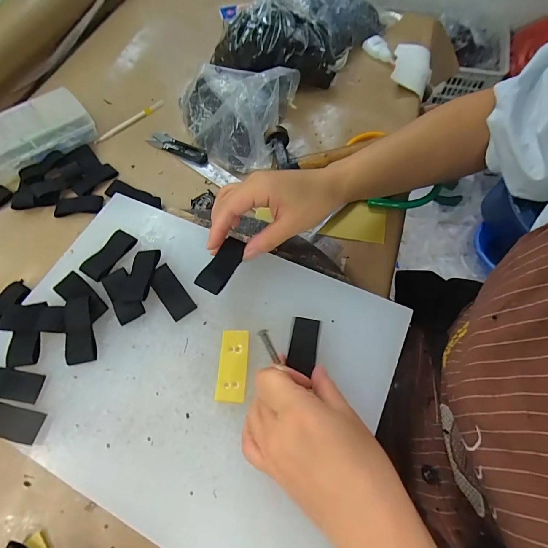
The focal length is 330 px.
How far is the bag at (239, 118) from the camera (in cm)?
43.4
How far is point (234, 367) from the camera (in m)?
0.291
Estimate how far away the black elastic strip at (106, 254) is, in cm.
35.0
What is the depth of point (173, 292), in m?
0.323
